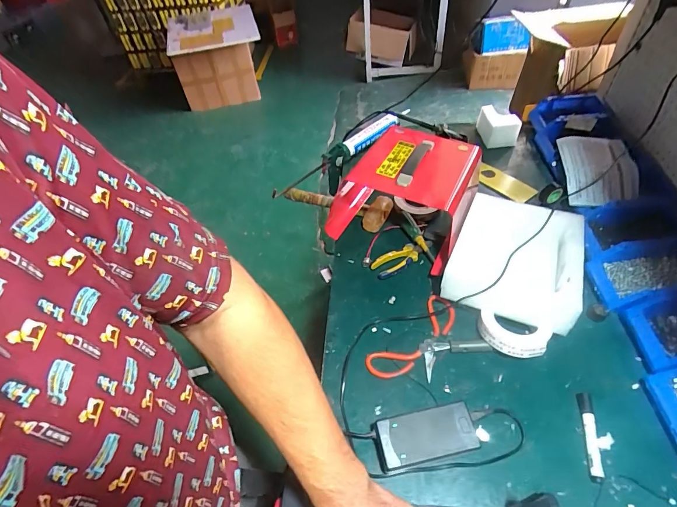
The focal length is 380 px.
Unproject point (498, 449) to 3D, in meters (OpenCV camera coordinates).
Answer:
(0.251, 0.308, 0.599)

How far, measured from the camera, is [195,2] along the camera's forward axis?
6.799ft

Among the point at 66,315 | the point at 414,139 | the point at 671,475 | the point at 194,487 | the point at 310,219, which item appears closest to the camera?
the point at 66,315

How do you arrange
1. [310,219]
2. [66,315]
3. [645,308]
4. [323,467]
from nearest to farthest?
1. [66,315]
2. [323,467]
3. [645,308]
4. [310,219]

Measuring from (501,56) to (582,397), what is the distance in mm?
2217

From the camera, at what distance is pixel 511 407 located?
2.091ft

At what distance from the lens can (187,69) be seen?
2.414 metres

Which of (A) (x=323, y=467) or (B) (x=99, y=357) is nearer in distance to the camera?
(B) (x=99, y=357)

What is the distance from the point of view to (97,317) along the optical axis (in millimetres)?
205

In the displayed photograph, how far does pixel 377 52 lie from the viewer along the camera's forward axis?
2.554m

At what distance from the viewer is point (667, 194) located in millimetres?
777

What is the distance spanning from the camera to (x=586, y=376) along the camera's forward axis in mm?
656

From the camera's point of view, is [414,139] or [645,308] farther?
[414,139]

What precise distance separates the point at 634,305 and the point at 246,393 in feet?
2.332

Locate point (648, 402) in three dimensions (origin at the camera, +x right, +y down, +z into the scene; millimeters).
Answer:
(505, 244, 621)

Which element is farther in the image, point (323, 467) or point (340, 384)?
point (340, 384)

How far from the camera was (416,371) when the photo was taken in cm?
68.6

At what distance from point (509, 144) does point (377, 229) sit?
0.518 meters

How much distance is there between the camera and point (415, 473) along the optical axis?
0.583 meters

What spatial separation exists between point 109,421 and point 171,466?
0.254 ft

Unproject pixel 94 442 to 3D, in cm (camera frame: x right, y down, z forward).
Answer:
(-11.8, 9.1, 18.4)

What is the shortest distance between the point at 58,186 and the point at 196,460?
0.692 feet

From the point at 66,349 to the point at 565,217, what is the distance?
86.2 centimetres
